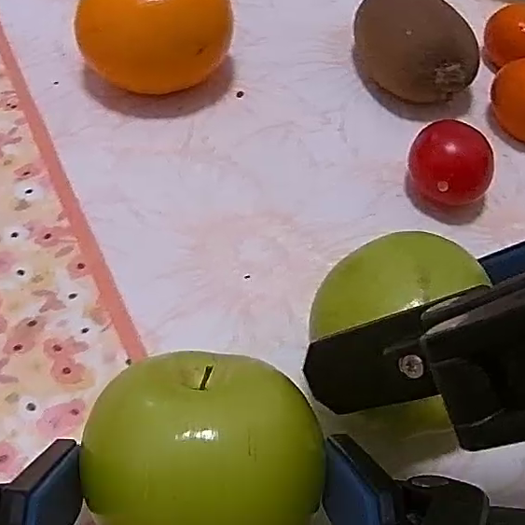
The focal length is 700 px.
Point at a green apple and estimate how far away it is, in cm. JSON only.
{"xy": [202, 454], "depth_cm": 12.9}
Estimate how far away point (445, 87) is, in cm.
25.3
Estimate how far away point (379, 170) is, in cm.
25.0
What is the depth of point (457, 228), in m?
0.23
